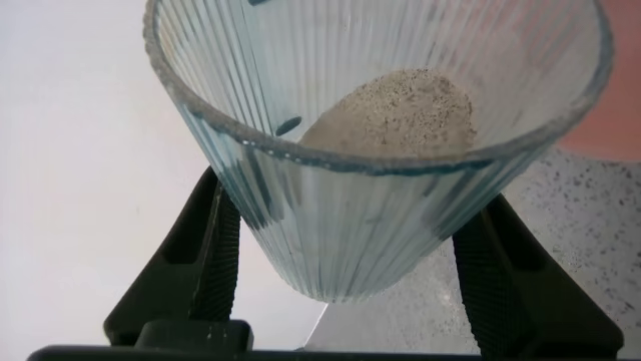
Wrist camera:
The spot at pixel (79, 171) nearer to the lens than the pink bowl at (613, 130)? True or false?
False.
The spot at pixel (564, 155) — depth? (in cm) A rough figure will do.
~20 cm.
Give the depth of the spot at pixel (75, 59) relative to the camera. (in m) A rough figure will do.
~0.29 m.
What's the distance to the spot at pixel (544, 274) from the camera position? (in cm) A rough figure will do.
~8 cm.
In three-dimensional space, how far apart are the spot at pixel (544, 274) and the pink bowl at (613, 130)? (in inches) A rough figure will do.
~3 in.
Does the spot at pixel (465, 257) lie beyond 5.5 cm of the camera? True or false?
True.
